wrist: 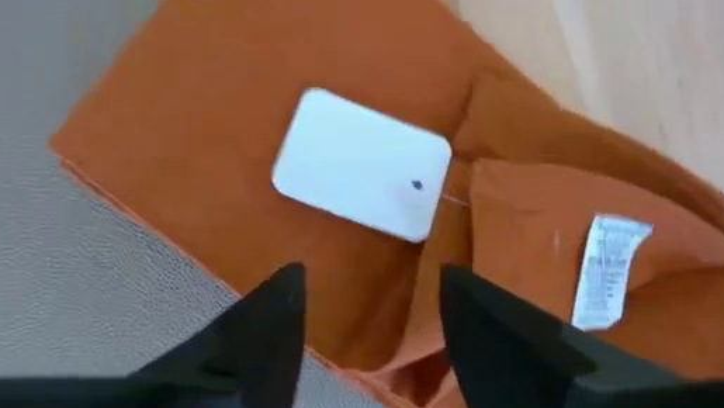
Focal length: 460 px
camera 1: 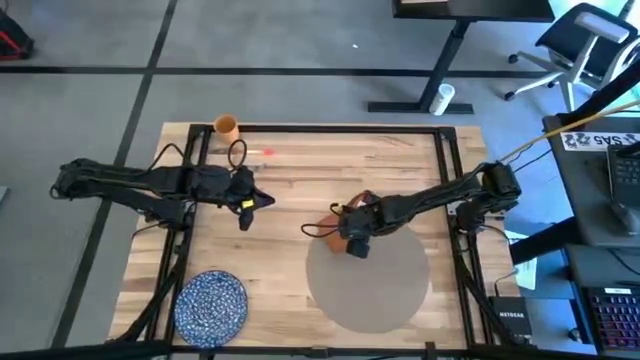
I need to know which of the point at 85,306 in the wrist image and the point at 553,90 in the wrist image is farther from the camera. point at 553,90 in the wrist image
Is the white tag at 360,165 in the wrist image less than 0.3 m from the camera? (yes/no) Yes
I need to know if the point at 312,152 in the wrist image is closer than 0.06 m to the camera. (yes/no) No
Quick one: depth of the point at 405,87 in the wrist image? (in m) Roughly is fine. 0.15
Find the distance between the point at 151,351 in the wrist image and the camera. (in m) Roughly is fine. 0.15
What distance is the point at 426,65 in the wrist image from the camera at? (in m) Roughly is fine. 0.15
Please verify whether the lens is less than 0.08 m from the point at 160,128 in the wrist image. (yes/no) No
